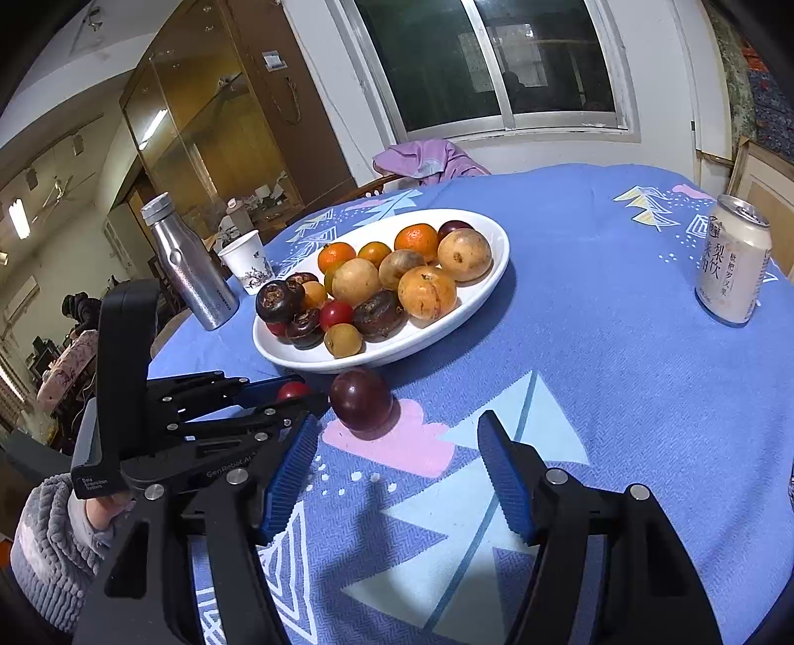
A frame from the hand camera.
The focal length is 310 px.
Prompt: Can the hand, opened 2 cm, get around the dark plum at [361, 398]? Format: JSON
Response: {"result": false}

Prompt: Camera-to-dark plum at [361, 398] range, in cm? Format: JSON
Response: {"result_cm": 17.2}

